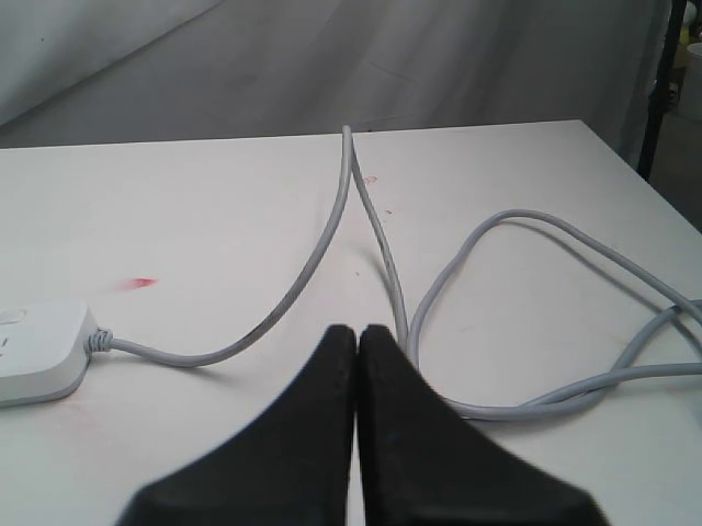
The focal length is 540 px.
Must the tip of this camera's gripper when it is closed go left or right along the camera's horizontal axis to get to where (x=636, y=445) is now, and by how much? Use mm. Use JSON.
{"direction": "right", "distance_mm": 158}

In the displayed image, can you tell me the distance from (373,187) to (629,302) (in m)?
0.263

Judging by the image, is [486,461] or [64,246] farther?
[64,246]

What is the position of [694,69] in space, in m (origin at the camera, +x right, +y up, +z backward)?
(1.689, 0.840, -2.670)

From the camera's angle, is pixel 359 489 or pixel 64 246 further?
pixel 64 246

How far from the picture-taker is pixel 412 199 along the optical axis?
1.774ft

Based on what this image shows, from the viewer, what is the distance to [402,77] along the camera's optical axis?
0.943 m

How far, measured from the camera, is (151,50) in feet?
2.866

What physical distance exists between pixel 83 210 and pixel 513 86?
739 mm

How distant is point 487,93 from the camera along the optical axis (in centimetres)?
96.8

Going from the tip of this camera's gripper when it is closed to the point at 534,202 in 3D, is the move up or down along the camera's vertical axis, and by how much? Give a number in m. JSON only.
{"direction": "up", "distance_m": 0.071}

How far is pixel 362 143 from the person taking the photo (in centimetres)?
66.2

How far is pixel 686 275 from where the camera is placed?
42.8 cm

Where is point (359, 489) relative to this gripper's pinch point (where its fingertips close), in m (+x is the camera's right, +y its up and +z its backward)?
(0.003, -0.095, -0.162)

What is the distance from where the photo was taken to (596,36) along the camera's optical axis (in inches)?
36.27

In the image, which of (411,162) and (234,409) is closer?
(234,409)

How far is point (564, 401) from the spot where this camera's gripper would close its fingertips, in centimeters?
24.5

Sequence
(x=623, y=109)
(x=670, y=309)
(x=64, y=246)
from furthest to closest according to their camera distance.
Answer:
(x=623, y=109)
(x=64, y=246)
(x=670, y=309)

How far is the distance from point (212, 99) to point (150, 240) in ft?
1.643

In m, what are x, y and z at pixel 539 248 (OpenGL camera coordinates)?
(0.163, -0.006, -0.467)

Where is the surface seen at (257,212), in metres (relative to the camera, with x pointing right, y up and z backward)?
(-0.091, 0.028, -0.531)

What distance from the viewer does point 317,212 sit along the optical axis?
52.8 centimetres

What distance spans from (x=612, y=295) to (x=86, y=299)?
0.404m

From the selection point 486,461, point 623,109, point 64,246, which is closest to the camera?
point 486,461

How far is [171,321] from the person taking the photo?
0.400 meters

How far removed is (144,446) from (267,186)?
316 millimetres

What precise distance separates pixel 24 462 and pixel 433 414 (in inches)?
12.34
